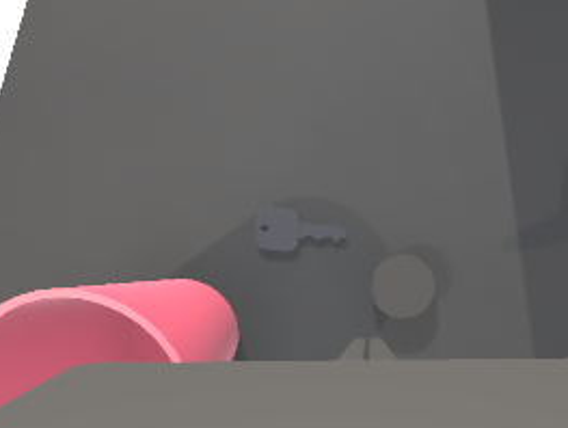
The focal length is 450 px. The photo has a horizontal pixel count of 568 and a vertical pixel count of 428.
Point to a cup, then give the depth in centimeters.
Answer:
(89, 333), 23.0 centimeters

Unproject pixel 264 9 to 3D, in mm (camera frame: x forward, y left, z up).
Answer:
(248, 5, 98)

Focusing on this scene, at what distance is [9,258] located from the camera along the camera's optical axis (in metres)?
0.279

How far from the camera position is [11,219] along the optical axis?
27.8 cm

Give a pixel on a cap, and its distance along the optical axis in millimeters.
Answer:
(402, 284), 223 millimeters

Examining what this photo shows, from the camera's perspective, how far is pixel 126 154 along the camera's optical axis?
264 mm

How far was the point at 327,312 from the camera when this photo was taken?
0.802 ft

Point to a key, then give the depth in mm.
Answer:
(288, 230), 244 mm

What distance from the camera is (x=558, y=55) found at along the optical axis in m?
0.219

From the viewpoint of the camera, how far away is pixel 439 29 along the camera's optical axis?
0.230 metres

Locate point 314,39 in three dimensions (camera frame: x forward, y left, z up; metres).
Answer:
(0.243, -0.019, 0.084)

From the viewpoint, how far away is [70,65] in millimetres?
268

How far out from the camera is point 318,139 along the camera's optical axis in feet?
0.799

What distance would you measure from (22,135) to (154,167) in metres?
0.070
